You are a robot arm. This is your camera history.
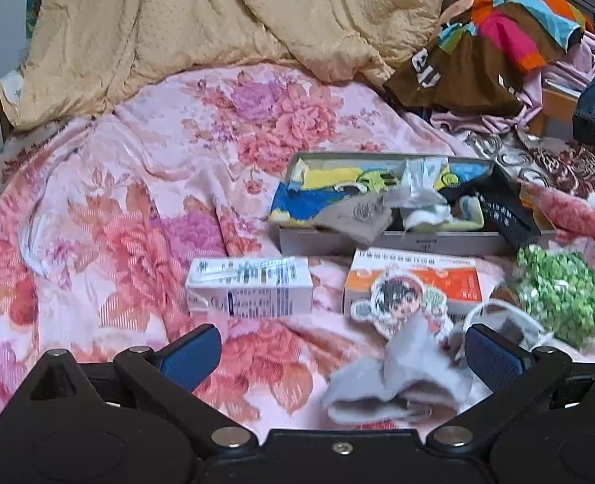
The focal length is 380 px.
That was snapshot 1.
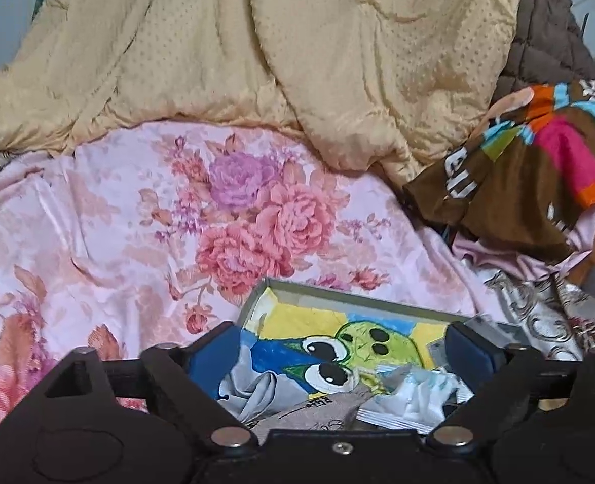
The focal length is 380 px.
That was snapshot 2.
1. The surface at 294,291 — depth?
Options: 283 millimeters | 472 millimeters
472 millimeters
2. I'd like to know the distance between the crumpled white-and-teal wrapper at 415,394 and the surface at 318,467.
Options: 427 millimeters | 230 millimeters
230 millimeters
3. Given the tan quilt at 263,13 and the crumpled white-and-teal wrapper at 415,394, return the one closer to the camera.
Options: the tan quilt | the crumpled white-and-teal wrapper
the crumpled white-and-teal wrapper
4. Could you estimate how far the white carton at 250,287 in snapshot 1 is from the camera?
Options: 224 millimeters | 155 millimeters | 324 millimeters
324 millimeters
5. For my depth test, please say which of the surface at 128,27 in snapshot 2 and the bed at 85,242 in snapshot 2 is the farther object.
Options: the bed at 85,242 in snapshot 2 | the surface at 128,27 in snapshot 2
the surface at 128,27 in snapshot 2
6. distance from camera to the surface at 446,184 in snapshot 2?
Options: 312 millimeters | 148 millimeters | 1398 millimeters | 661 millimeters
661 millimeters
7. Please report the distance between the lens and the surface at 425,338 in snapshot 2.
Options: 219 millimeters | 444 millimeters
444 millimeters
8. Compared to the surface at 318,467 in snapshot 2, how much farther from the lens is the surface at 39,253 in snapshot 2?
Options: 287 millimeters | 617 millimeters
287 millimeters
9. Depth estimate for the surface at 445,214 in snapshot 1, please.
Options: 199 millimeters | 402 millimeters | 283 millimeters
402 millimeters
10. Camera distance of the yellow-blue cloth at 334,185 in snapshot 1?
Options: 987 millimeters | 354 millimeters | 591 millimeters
591 millimeters
